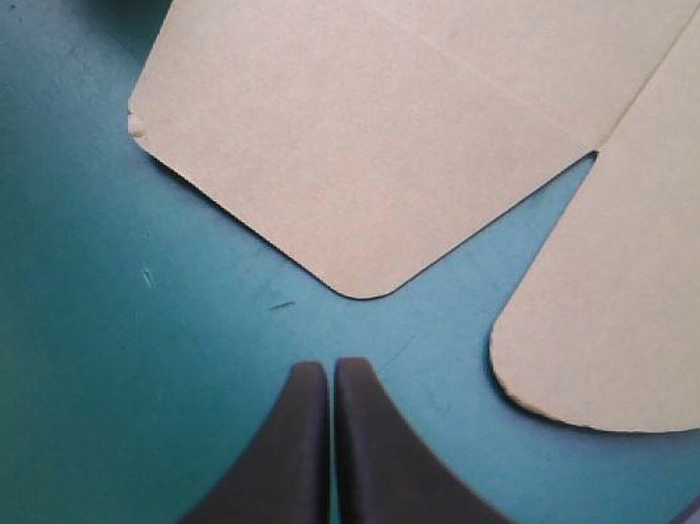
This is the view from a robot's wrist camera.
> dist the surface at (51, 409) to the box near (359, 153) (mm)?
approx 145 millimeters
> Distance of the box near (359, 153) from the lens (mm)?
The camera is 249 millimeters from the box near (359, 153).
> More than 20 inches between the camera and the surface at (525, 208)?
no
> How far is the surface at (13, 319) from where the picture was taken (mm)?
The camera is 236 millimeters from the surface at (13, 319).
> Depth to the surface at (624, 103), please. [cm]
The depth is 25.1 centimeters.
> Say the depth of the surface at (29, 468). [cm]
Maybe 22.1 centimeters.
